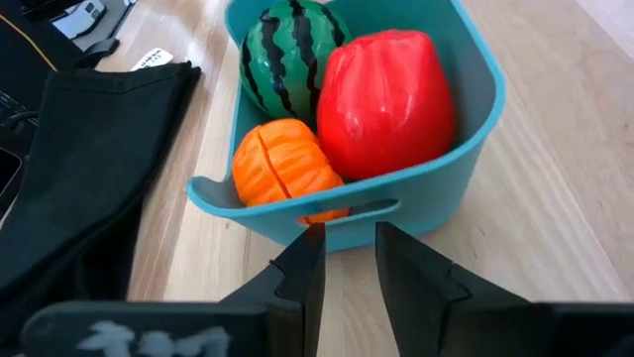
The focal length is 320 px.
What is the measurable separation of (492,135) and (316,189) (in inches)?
3.51

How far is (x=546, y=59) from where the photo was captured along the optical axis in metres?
0.157

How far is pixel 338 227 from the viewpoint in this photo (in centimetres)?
11.1

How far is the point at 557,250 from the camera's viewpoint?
111mm

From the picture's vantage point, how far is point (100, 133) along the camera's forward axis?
0.233 metres

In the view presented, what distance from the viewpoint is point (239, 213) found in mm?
94

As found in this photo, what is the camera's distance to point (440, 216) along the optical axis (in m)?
0.117

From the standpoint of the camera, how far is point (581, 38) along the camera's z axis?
157 millimetres

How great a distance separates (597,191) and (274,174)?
0.388ft

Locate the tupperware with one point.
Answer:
(466, 149)

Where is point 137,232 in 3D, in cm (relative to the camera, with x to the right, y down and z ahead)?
(-10.6, 3.1, 18.6)

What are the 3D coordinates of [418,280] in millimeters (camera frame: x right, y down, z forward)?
(22, 22, 69)

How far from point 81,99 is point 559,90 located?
12.52 inches

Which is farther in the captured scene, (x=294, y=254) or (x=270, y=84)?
(x=270, y=84)

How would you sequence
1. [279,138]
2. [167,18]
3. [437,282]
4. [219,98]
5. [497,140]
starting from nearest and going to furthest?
1. [437,282]
2. [279,138]
3. [497,140]
4. [219,98]
5. [167,18]

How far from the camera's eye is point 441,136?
0.369 ft

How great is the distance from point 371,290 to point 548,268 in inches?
2.42

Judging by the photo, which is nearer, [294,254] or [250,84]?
[294,254]
